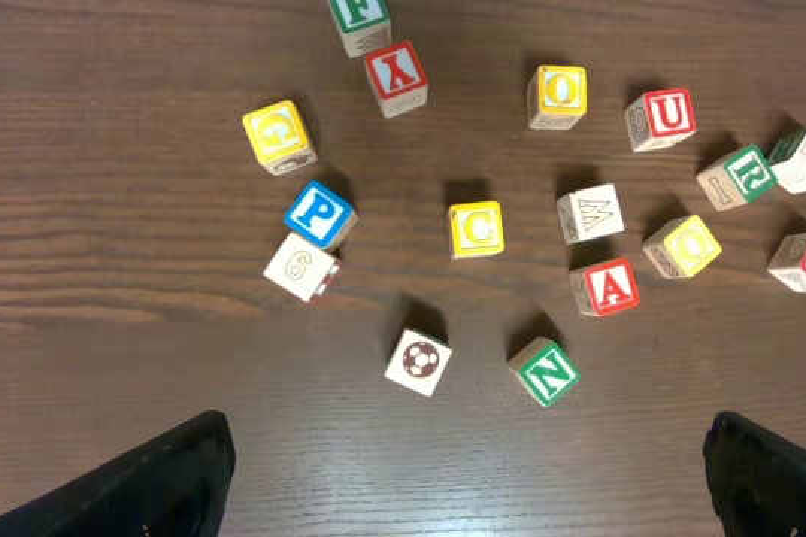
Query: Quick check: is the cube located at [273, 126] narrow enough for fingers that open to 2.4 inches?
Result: Yes.
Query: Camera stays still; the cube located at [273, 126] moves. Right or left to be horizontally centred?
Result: Right.
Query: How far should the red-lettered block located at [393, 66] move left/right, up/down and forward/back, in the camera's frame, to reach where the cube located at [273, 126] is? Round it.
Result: Left by 3 inches, down by 1 inch and back by 0 inches.
